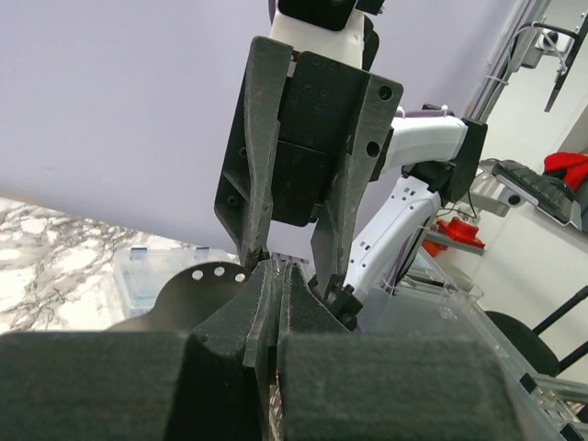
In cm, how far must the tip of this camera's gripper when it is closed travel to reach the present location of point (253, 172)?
5.0

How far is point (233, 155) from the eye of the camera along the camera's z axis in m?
0.208

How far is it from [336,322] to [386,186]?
757 millimetres

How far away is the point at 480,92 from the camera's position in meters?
0.720

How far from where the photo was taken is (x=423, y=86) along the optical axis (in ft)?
2.325

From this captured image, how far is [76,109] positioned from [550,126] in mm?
2844

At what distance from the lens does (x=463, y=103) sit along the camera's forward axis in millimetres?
732

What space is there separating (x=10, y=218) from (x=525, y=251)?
9.244ft

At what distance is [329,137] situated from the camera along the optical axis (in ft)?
0.690

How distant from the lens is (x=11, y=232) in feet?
1.987

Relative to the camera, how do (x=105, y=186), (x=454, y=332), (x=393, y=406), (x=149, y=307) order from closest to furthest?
1. (x=393, y=406)
2. (x=149, y=307)
3. (x=105, y=186)
4. (x=454, y=332)

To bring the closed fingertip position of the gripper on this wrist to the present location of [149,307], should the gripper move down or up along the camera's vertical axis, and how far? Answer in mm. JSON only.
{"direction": "down", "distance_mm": 100}

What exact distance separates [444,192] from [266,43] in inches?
16.01

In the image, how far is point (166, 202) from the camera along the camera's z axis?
76.0 cm

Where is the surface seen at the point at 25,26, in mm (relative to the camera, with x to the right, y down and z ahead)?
(-459, -335, 602)

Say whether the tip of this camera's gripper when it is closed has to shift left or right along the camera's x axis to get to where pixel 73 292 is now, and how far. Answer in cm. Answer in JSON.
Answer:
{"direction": "left", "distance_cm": 32.9}

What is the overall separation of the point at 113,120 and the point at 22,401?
0.759 m

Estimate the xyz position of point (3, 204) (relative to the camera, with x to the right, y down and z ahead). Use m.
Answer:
(-0.552, -0.039, 0.668)

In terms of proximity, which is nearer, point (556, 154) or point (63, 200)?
point (63, 200)

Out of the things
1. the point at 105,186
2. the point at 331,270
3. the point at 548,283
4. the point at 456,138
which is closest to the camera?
the point at 331,270

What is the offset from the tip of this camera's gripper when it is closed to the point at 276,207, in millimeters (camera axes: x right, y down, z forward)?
(-6, -30, 75)

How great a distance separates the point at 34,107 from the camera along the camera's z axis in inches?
25.79

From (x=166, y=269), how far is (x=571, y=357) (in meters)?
1.418

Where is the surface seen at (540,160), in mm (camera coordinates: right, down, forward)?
(1693, -449, 2476)

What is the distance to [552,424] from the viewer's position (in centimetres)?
64.5

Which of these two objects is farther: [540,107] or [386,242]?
[540,107]

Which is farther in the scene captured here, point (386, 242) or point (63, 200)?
point (63, 200)
